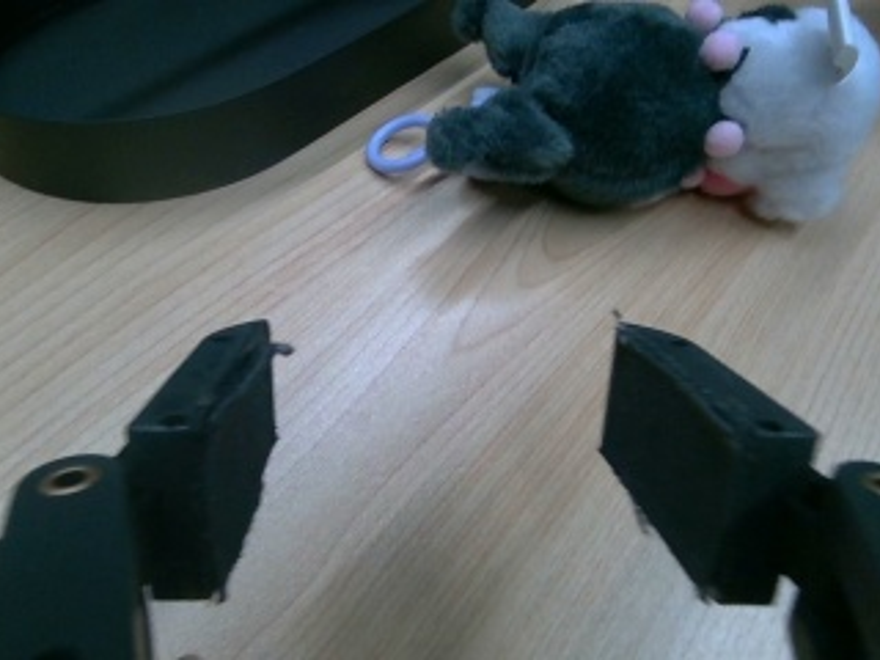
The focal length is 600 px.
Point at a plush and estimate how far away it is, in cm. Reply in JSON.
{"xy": [658, 103], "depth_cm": 16.3}
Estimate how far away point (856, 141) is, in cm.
16.5
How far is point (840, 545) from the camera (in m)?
0.06
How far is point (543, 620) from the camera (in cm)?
12.4
